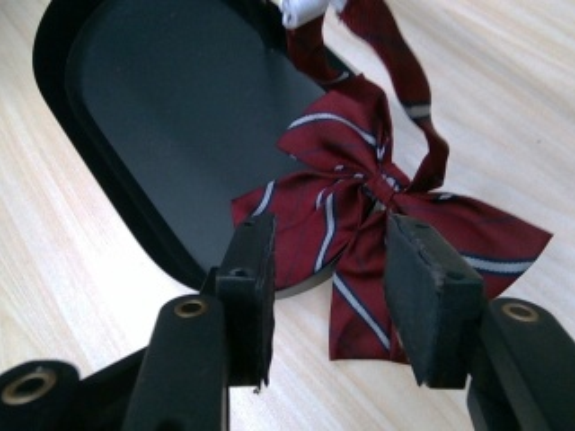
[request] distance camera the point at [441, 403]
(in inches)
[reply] 7.5
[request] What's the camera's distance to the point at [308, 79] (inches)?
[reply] 10.0
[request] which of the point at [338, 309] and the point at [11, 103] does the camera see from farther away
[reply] point at [11, 103]
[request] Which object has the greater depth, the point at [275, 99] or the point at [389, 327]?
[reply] point at [275, 99]
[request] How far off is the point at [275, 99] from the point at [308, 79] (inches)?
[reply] 1.0
